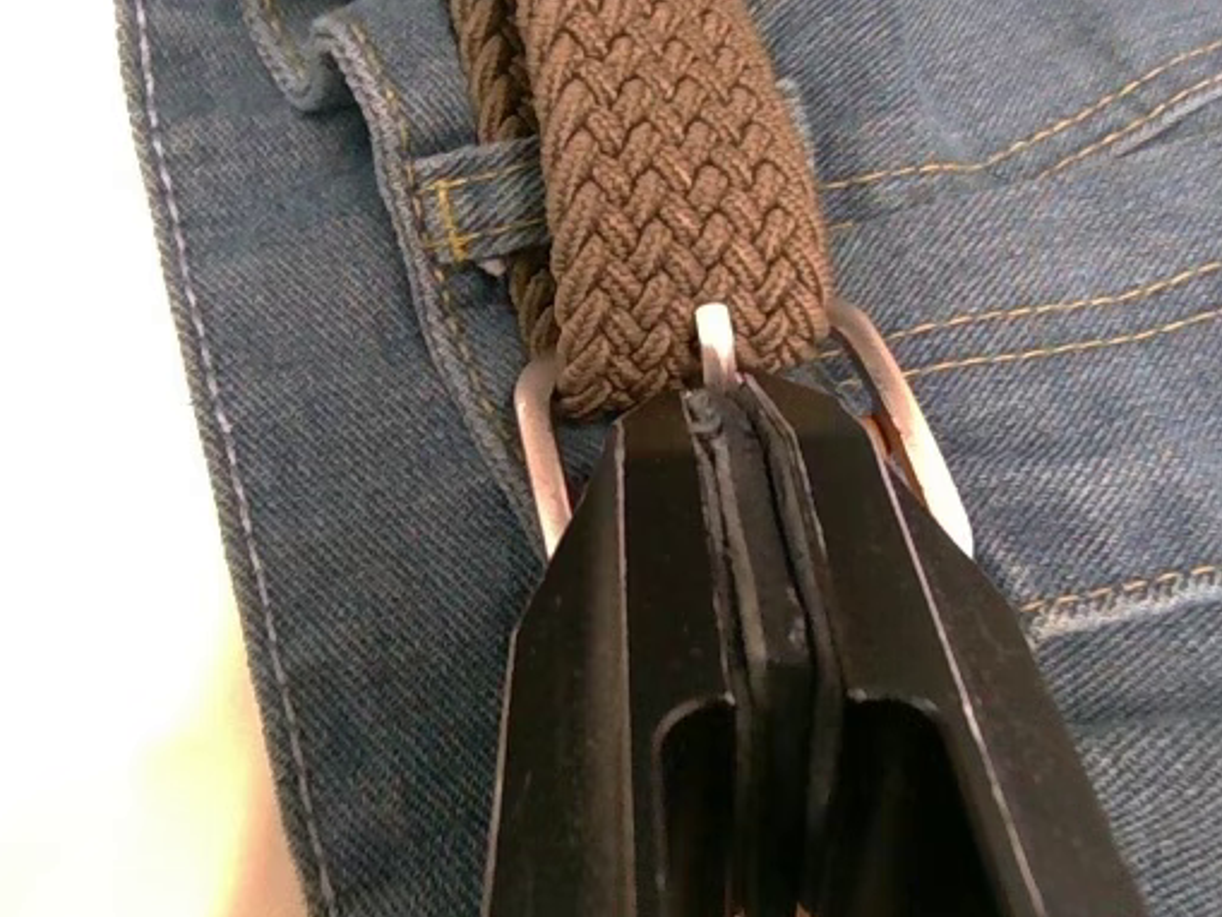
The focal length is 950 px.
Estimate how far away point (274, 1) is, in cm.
12.7
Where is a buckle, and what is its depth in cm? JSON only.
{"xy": [711, 411], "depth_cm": 8.9}
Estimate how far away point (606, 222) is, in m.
0.10
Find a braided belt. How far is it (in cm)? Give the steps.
Pixel: (639, 133)
Edge pixels: (479, 138), (774, 73)
Apparent size = √((774 - 479)² + (138 - 73)²) = 302 px
Physical size ≈ 3.4 cm
Depth = focal length · physical size / apparent size = 950 · 3.4 / 302 = 10.7 cm
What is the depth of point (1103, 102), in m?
0.15
